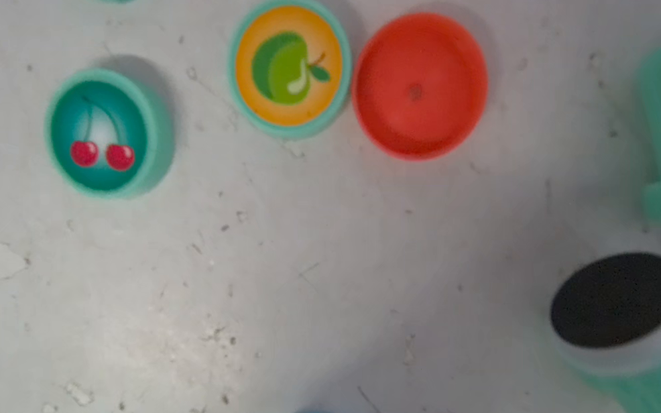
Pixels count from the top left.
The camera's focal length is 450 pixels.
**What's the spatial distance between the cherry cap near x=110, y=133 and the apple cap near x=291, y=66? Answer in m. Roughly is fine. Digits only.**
0.04

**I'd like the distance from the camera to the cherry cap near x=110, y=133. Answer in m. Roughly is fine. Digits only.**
0.10

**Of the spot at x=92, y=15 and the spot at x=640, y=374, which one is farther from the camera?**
spot at x=92, y=15

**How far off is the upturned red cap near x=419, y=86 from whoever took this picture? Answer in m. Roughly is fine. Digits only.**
0.10

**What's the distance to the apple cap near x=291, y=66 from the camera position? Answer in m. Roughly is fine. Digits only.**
0.09

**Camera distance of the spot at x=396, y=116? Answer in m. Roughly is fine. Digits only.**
0.10

